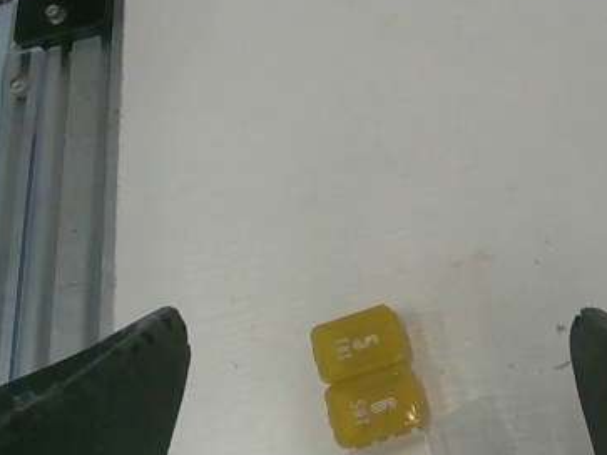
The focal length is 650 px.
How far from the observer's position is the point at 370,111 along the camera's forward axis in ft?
1.241

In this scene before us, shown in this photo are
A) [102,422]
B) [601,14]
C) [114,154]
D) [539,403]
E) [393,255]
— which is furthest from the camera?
[114,154]

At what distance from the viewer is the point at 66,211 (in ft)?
1.368

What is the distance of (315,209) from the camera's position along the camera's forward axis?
36.2 centimetres

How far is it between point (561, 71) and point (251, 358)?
0.757 feet

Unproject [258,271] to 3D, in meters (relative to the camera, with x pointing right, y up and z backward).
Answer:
(-0.023, -0.024, -0.356)

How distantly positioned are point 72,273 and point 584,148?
29.7 centimetres

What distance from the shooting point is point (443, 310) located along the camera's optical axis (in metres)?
0.316

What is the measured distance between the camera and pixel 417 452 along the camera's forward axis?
291 millimetres

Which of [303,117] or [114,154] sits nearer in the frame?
[303,117]

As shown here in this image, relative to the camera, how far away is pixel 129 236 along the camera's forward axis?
39.1 centimetres

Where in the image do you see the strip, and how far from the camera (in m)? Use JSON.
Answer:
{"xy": [378, 408], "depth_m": 0.281}

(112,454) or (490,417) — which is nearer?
(112,454)

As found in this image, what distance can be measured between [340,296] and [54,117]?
24.1 cm

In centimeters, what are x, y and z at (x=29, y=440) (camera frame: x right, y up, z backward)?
(-3.5, -2.8, -8.9)

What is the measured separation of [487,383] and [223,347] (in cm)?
13.6

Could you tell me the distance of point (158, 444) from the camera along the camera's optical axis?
13.4 cm

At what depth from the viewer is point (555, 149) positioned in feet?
1.093
